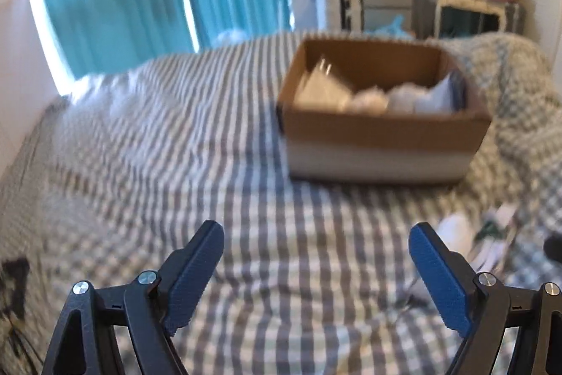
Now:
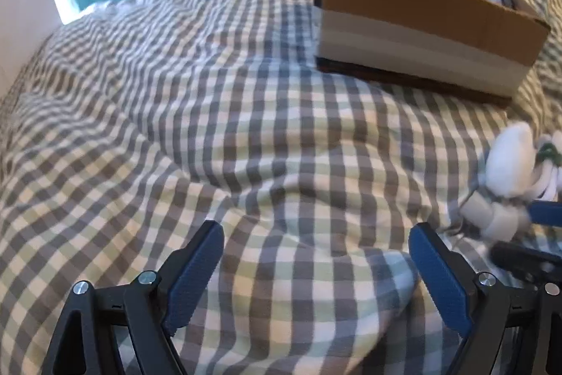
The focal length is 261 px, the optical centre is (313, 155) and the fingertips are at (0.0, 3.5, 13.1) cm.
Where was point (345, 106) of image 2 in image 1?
[309, 220]
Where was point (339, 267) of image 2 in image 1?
[305, 341]
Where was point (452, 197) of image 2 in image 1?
[399, 279]
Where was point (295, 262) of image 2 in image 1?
[277, 338]
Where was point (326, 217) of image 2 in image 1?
[298, 306]
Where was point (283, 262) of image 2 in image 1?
[270, 338]
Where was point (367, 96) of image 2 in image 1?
[327, 209]
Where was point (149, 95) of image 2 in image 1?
[156, 203]
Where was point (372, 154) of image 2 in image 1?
[332, 256]
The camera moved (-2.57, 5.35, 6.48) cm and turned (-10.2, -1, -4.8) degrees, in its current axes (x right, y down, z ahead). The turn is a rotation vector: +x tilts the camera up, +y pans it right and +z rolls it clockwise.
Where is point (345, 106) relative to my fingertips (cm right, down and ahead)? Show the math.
Same point in image 1: (309, 220)
Lens distortion: small
Without the rotation = (309, 220) rotated by (10.2, 1, 4.8) degrees = (310, 172)
Parallax in y = 172 − 106 = 66 px
Pixels from centre = 172 − 155 = 17 px
Depth = (focal length × move down − pixels from centre × move ahead) ÷ parallax = (261 × 5.35 − 17 × 6.48) ÷ 66 = (1396.35 − 110.16) ÷ 66 = 1286.19 ÷ 66 = 19.5 cm
Right of the camera = (x − centre x) × depth ÷ focal length = (345 − 313) × 19.5 ÷ 261 = 2.4 cm
Down from the camera = (y − centre y) × depth ÷ focal length = (106 − 155) × 19.5 ÷ 261 = -3.7 cm
Offset = (right, down, depth) − fingertips = (2.4, -3.7, 19.5) − (0.0, 3.5, 13.1) = (2.4, -7.2, 6.4) cm
Between the fingers? no
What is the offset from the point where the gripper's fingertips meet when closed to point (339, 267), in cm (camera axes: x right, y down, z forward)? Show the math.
Same point in image 1: (305, 341)
Lens distortion: too large to triangulate
Estimated depth ≈ 11.5 cm
Right of the camera ≈ 1.2 cm
Down from the camera ≈ 5.3 cm
Offset = (right, down, depth) − fingertips = (1.2, 5.3, 11.5) − (0.0, 3.5, 13.1) = (1.2, 1.8, -1.6) cm
Between the fingers? maybe
